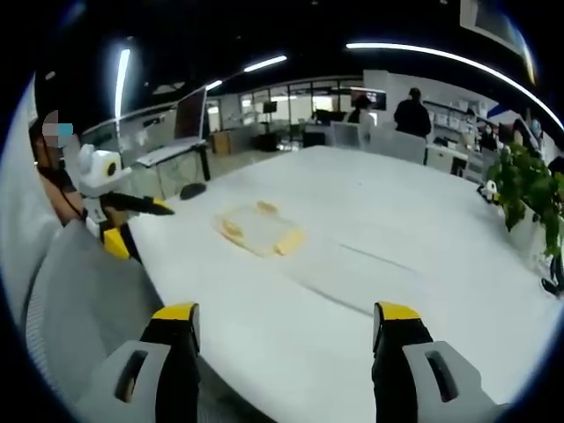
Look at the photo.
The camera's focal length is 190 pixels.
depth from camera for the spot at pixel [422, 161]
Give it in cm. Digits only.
108.6
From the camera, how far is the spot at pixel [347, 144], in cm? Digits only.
215.5
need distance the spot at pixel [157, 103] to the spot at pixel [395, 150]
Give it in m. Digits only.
5.733
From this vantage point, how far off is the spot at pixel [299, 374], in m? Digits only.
0.138
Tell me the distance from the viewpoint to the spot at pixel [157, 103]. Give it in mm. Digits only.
3617
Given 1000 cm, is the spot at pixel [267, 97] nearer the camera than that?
yep
